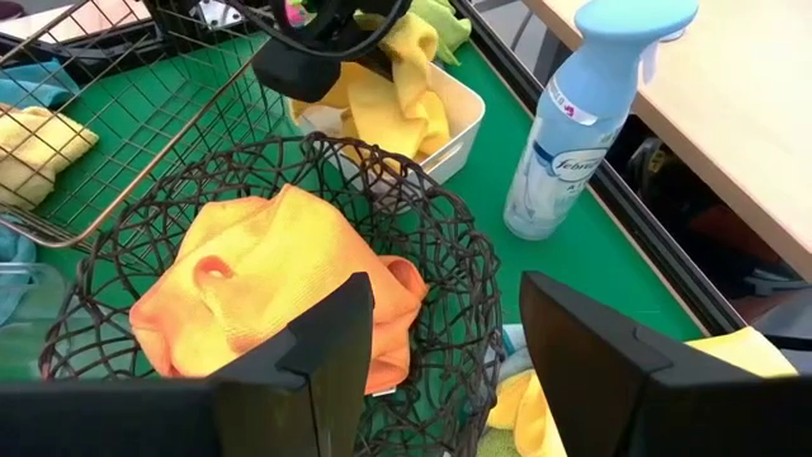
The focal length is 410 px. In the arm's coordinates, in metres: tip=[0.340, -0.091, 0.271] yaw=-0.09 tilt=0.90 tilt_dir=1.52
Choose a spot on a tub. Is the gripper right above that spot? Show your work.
Tub: at (462, 109)
Going straight down, the gripper lands at: (431, 414)
Gap right in the image ≈ 0.039 m
Gap up in the image ≈ 0.287 m
Image right, in the arm's axes = (cos(yaw), sin(yaw)) = (cos(-0.09), sin(-0.09)) = (0.996, -0.090)
Image up, in the arm's axes = (-sin(yaw), cos(yaw)) = (0.090, 0.996)
Move = gap right * image right + gap up * image up = 0.039 * (0.996, -0.090) + 0.287 * (0.090, 0.996) = (0.065, 0.282) m
New position = tip + move = (0.340, -0.091) + (0.065, 0.282) = (0.405, 0.191) m
Distance to move = sqrt(0.065^2 + 0.282^2) = 0.289 m
Lined up (within 0.02 m)? 0.289 >= 0.02, so no
